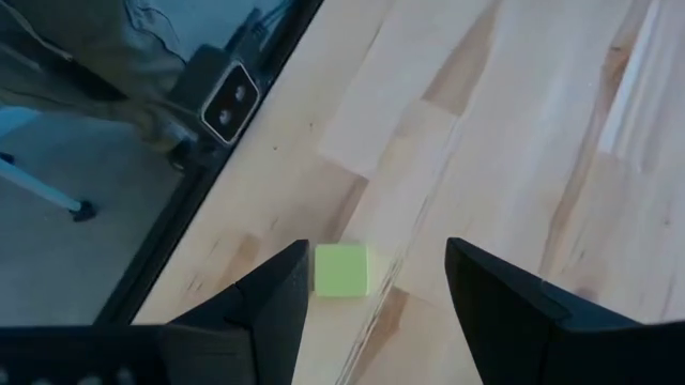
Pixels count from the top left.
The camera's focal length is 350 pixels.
Hey, how wide's the yellow-green block (cm)? Format: JSON Answer: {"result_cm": 3.0}
